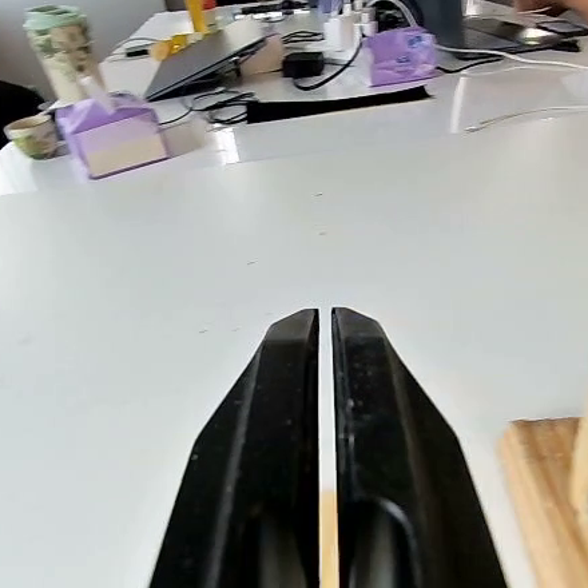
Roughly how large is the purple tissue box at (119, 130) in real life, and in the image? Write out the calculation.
Actual span ≈ 10.5 cm
Edges: (68, 146), (156, 119)
Span in the image = √((156 - 68)² + (146 - 119)²) = 92 px
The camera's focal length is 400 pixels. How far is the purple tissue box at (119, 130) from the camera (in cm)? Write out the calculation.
Distance = focal length · actual span / span in the image = 400 · 10.5 / 92 = 45.7 cm
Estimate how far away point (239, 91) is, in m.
0.715
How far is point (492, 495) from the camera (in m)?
0.185
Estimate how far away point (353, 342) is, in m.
0.075
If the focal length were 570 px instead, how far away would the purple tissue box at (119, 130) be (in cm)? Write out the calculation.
Distance = focal length · actual span / span in the image = 570 · 10.5 / 92 = 65.1 cm
